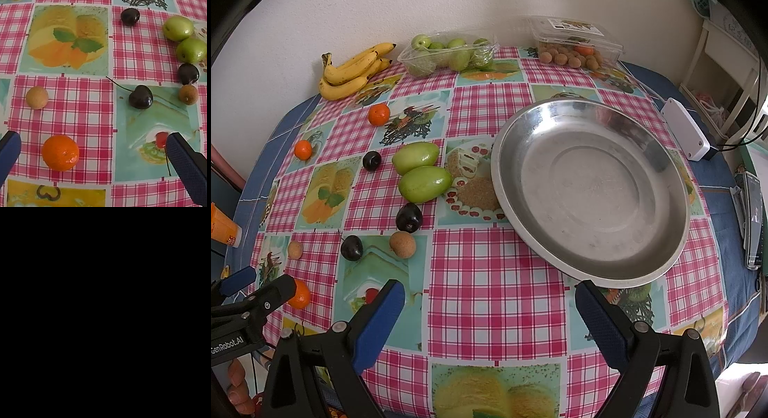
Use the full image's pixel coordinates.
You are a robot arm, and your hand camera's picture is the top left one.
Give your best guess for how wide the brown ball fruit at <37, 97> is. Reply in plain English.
Close to 2.7 centimetres.

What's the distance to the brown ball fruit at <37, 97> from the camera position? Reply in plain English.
Looks like 18.0 centimetres.

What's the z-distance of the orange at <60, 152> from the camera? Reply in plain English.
Looks like 15.2 centimetres.

